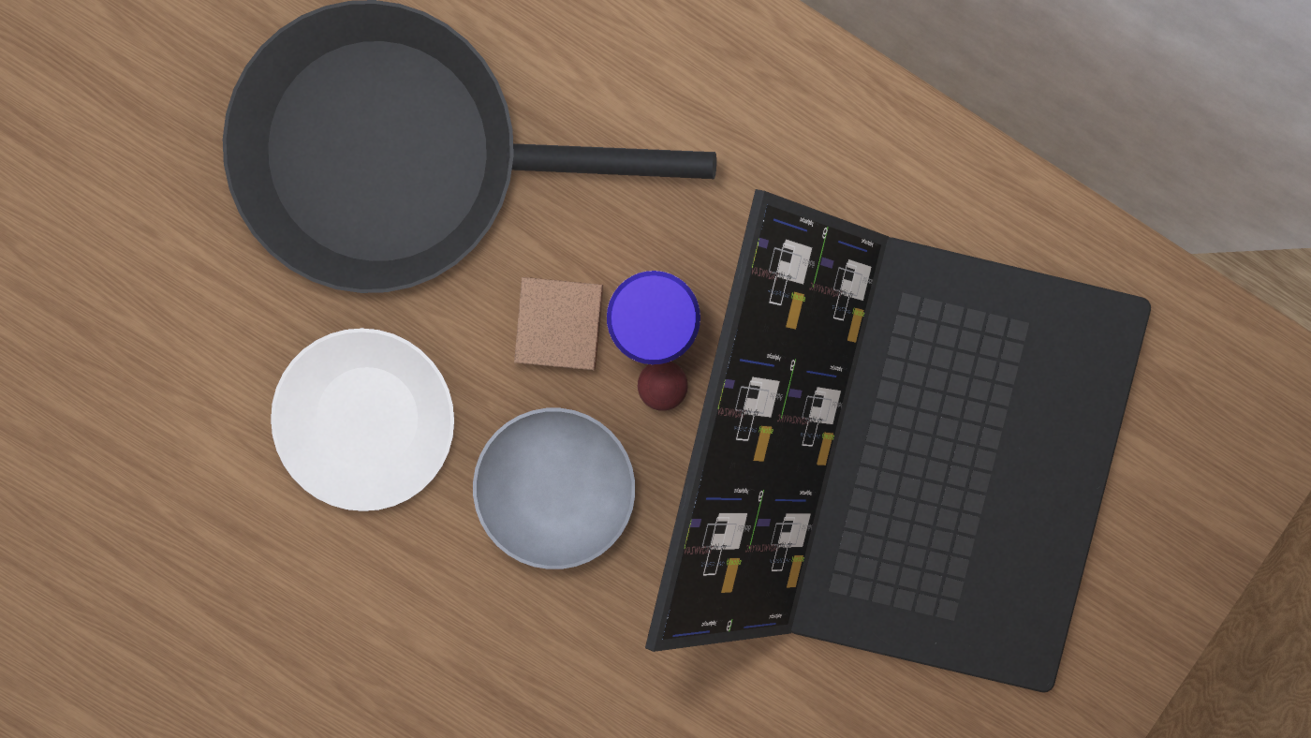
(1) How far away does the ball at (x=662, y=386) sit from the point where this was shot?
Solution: Around 1.26 metres.
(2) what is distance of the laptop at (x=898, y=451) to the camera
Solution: Somewhere near 1.29 metres.
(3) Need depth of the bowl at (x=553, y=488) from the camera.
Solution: Looks like 1.30 metres.
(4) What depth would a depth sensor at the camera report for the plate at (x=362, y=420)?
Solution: Maybe 1.30 metres.
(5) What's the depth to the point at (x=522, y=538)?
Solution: The camera is 1.29 metres from the point at (x=522, y=538).
